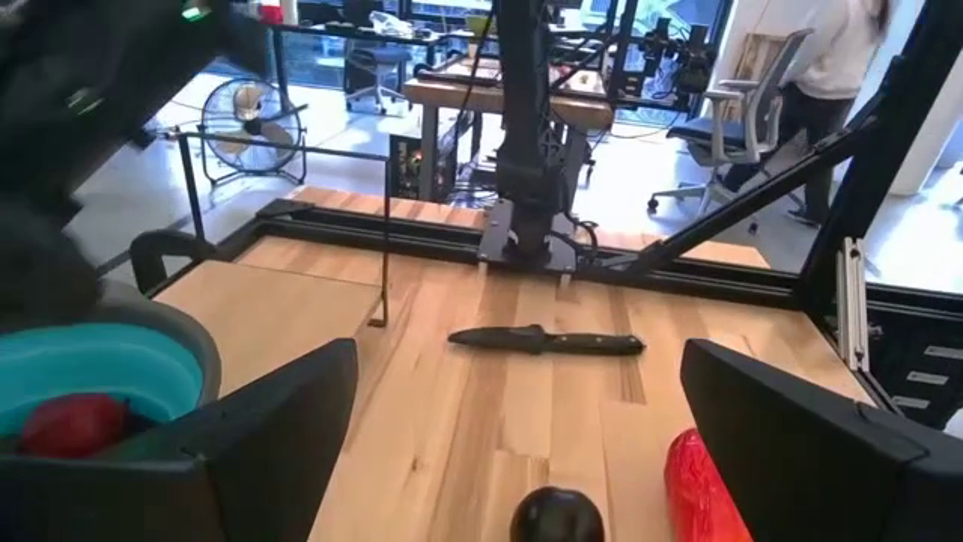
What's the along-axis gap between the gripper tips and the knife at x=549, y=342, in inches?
13.9in
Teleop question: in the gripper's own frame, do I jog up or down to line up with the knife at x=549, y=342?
Down
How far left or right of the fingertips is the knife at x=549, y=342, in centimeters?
Right by 5.6cm
